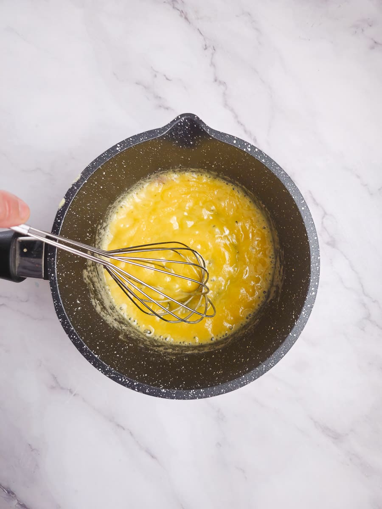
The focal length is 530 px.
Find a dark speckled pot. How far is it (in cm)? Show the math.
Location: (186, 362)
Opposite edges: (180, 115), (190, 398)
Span in pixels = sqrt((190 - 180)**2 + (398 - 115)**2) = 283 px
Physical span ~ 19.4 cm
Depth = focal length * physical span / span in pixels = 530 * 19.4 / 283 = 36.3 cm
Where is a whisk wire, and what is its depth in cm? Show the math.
Location: (153, 265)
Opposite edges: (12, 227), (214, 308)
Span in pixels = sqrt((214 - 12)**2 + (308 - 227)**2) = 218 px
Physical span ~ 15.8 cm
Depth = focal length * physical span / span in pixels = 530 * 15.8 / 218 = 38.4 cm
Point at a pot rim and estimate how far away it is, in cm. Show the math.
Location: (297, 323)
Opposite edges: (179, 398), (195, 115)
Span in pixels = sqrt((195 - 179)**2 + (398 - 115)**2) = 283 px
Physical span ~ 18.2 cm
Depth = focal length * physical span / span in pixels = 530 * 18.2 / 283 = 34.1 cm
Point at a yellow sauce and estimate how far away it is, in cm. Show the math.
Location: (204, 233)
Opposite edges: (150, 178), (245, 318)
Span in pixels = sqrt((245 - 150)**2 + (318 - 178)**2) = 169 px
Physical span ~ 12.8 cm
Depth = focal length * physical span / span in pixels = 530 * 12.8 / 169 = 40.1 cm
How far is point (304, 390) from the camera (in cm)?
40.8
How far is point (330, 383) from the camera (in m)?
0.409
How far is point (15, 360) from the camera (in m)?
0.412
